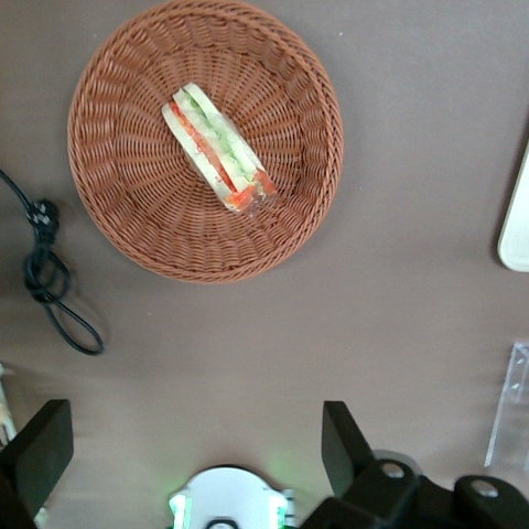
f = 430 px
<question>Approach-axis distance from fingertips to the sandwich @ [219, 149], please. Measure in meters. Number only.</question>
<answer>0.265</answer>
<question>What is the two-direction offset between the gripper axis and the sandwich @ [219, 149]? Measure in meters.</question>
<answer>right by 0.002 / up by 0.125</answer>
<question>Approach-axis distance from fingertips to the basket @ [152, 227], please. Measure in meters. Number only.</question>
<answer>0.373</answer>
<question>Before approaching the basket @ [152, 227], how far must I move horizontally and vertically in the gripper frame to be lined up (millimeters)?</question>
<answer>left by 83 / up by 44</answer>
